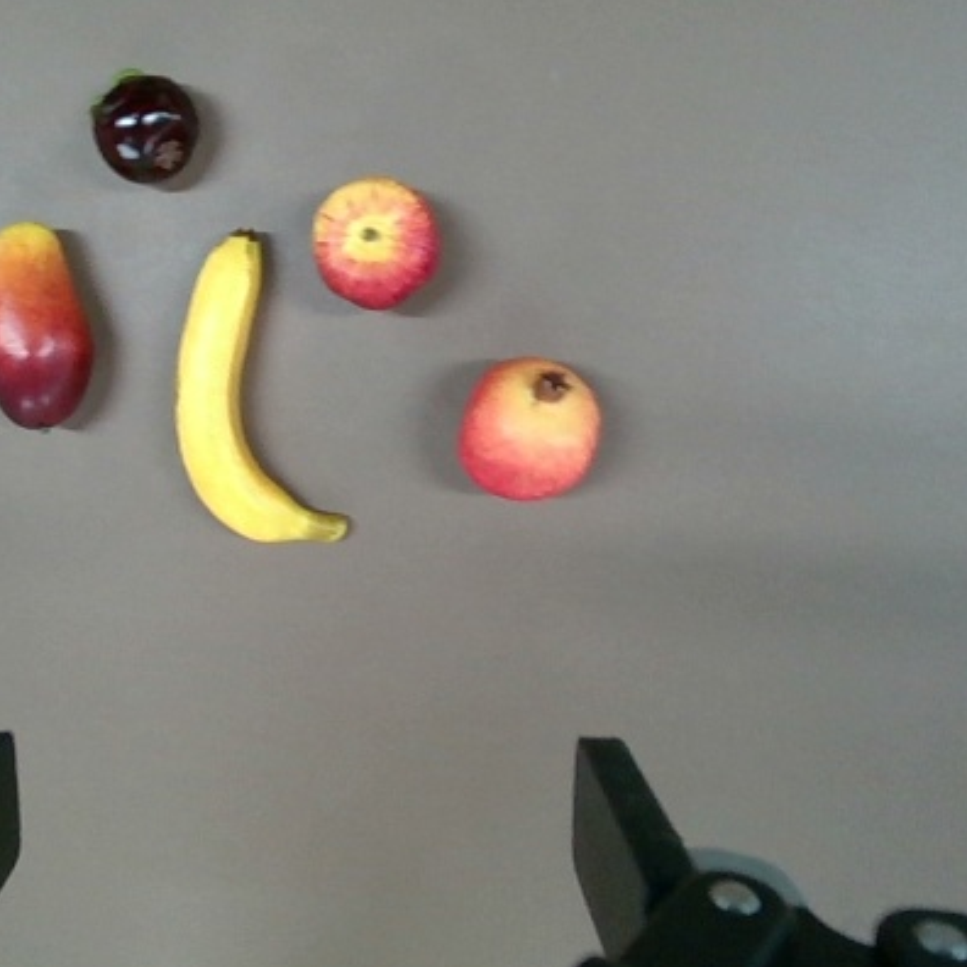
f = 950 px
Q: How wide is the apple located at <533, 418>, for grasping purposes? (in inches) Answer in JSON.
A: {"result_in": 2.9}
Q: Estimate the camera's range to the banana. (in inches) Answer in JSON.
A: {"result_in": 21.9}
Q: Does the dark purple fruit surpass 1 inch in width? Answer in JSON.
A: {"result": true}
Q: What's the length of the vector from the banana located at <230, 479> to the dark purple fruit located at <142, 123>? (in inches) Answer in JSON.
A: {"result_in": 8.2}
Q: Give me the depth of the apple located at <533, 418>. (in inches) Answer in JSON.
A: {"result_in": 19.4}
